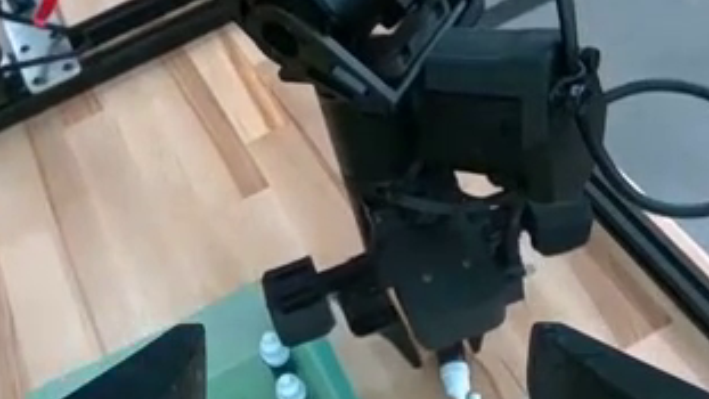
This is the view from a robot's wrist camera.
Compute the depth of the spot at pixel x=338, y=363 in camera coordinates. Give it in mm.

485

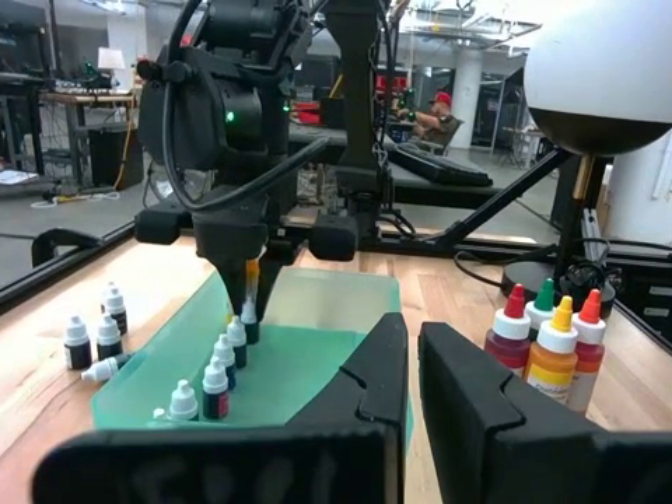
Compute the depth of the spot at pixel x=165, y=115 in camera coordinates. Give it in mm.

303

